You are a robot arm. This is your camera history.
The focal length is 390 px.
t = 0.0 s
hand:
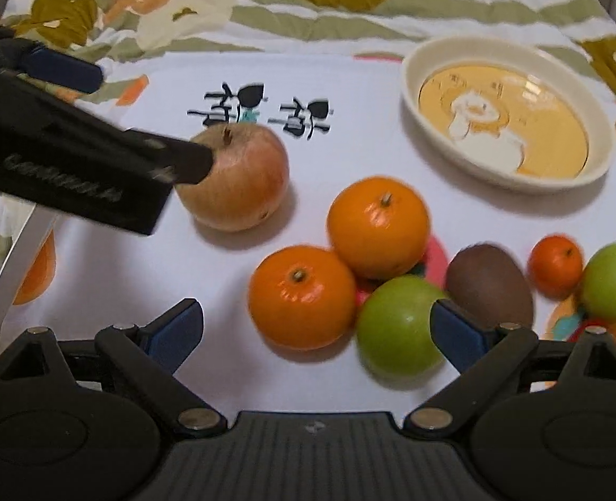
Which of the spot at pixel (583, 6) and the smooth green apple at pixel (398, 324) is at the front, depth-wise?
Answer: the smooth green apple at pixel (398, 324)
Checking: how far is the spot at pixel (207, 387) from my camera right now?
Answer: 0.213 metres
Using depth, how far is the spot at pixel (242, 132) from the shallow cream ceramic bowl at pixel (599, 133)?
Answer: 0.300 metres
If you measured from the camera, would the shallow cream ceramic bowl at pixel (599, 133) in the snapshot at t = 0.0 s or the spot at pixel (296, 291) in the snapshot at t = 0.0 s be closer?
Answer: the spot at pixel (296, 291) in the snapshot at t = 0.0 s
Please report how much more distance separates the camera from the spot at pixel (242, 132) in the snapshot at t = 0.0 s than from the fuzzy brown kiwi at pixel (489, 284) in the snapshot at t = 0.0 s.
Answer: 0.032 metres
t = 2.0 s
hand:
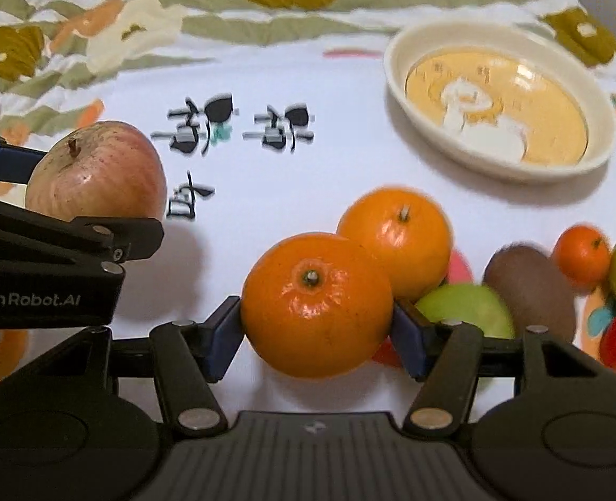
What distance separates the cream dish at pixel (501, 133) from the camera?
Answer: 0.265 metres
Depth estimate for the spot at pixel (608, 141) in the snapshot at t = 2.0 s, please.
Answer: 0.222 metres
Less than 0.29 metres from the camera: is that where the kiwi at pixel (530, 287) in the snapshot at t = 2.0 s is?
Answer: yep
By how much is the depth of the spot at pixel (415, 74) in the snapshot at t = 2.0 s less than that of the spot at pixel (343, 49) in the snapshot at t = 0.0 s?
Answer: 0.378 metres
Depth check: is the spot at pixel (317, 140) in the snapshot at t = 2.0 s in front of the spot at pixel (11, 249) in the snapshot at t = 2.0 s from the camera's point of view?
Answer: nope
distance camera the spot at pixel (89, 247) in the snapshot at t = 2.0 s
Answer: 0.114 metres
